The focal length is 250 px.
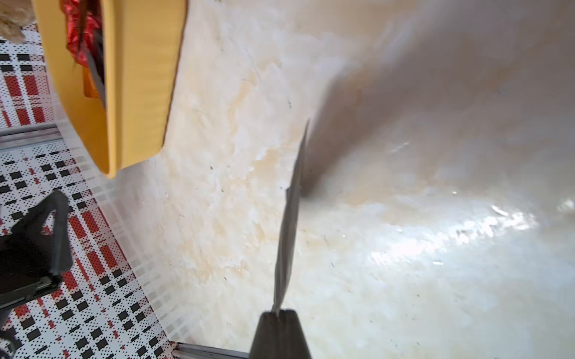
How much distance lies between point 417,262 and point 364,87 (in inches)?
3.82

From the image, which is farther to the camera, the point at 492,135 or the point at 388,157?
the point at 388,157

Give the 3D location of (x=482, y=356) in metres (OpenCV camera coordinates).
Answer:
(0.108, 0.092, 0.139)

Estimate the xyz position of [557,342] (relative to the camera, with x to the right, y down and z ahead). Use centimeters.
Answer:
(12.4, 7.1, 11.7)

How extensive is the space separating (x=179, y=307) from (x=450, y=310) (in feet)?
1.583

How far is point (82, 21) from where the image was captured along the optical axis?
24.6 cm

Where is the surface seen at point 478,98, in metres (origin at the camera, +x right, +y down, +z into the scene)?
(0.080, -0.031, 0.110)

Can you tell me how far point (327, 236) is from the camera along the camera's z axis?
0.182 meters

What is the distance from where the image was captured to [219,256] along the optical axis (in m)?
0.298

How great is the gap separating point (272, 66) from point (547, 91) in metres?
0.134

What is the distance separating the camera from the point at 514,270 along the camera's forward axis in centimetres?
11.9

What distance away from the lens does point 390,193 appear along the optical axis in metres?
0.144

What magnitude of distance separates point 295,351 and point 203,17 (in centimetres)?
21.7

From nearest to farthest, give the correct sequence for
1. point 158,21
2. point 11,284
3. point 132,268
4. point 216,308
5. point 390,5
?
point 390,5 → point 158,21 → point 11,284 → point 216,308 → point 132,268

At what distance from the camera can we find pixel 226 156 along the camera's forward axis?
8.99 inches

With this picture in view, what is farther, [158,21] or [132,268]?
[132,268]

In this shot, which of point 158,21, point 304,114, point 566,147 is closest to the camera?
point 566,147

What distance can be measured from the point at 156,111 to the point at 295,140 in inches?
6.48

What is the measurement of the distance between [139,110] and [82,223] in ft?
2.351

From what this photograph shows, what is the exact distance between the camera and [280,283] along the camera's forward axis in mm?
94

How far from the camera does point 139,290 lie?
73.3 centimetres

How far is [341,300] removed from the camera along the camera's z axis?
7.56 inches

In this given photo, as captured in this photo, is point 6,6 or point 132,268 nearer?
point 6,6
